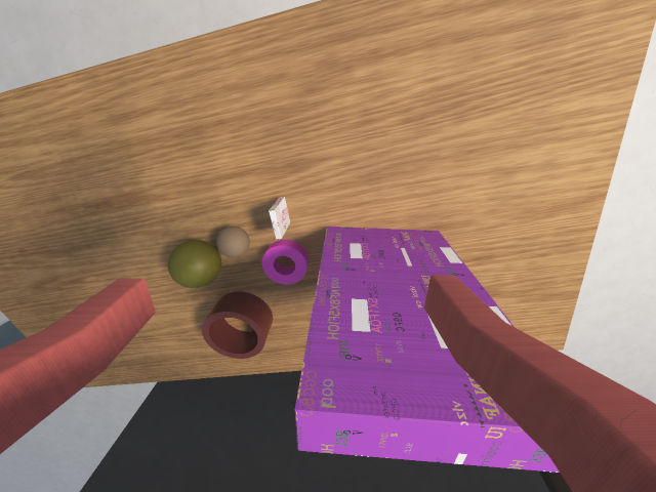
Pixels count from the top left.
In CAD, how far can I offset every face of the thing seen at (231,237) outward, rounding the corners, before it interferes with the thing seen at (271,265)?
Around 2.3 cm.
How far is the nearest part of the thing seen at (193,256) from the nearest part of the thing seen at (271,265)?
Around 5.7 cm.
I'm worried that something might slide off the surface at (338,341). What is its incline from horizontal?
Around 90°.
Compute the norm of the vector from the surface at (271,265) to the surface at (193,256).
Around 10.0 cm.
